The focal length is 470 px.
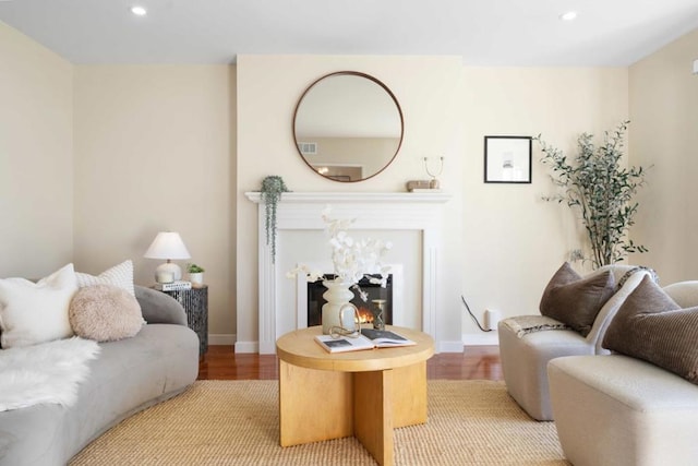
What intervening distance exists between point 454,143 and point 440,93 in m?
0.45

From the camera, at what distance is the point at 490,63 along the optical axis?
4.27 meters

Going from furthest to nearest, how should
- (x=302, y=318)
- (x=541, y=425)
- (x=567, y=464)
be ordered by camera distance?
(x=302, y=318), (x=541, y=425), (x=567, y=464)

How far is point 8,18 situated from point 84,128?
1.09m

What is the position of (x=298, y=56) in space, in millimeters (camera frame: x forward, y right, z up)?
(4059, -437, 1522)

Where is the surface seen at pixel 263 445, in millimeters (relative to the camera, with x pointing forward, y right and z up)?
(2273, -413, -1026)

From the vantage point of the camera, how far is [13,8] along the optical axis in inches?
126

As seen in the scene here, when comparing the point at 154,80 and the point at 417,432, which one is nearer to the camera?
the point at 417,432

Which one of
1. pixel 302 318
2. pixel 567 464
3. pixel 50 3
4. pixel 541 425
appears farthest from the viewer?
pixel 302 318

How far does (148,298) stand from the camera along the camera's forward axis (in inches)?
120

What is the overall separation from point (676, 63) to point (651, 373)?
9.83 feet

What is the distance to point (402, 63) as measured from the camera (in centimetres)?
407

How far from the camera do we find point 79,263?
430cm

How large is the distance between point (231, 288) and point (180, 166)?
47.6 inches

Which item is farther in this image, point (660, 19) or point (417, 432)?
point (660, 19)

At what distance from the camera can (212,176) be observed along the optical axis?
4.30 m

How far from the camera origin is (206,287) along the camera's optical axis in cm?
392

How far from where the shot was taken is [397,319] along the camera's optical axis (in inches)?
160

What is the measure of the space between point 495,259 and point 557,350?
76.3 inches

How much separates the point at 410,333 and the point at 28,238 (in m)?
3.14

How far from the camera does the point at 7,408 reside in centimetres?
173

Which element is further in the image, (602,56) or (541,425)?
(602,56)

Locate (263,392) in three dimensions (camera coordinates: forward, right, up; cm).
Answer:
(302, -55, -102)
